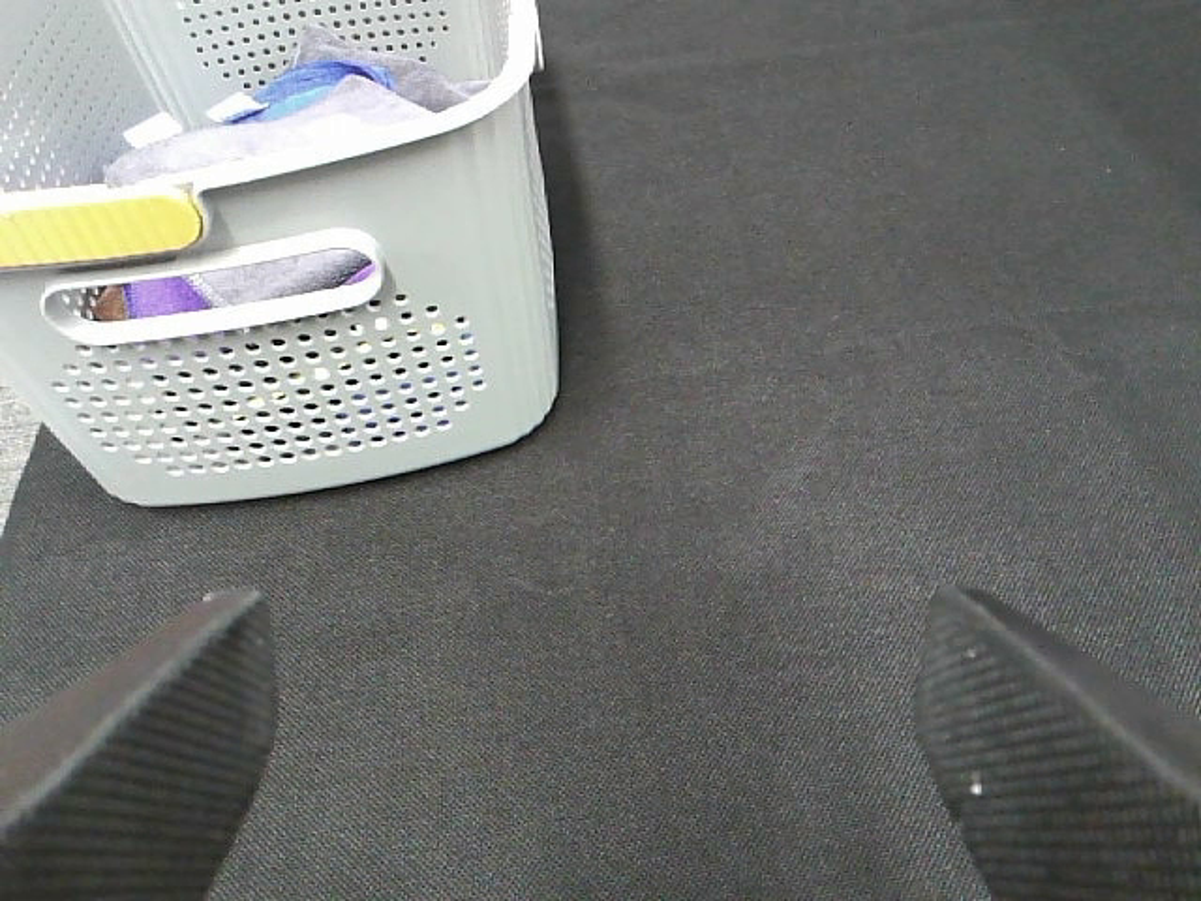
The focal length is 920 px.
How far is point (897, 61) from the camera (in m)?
0.629
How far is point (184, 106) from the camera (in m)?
0.582
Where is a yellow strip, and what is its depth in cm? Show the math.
Location: (94, 228)
Edge pixels: (97, 197), (103, 259)
Span in pixels = √((103 − 97)² + (259 − 197)²) = 62 px
True span ≈ 2.0 cm
Distance = focal length × true span / span in pixels = 920 × 2.0 / 62 = 29.7 cm
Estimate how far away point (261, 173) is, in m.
0.290
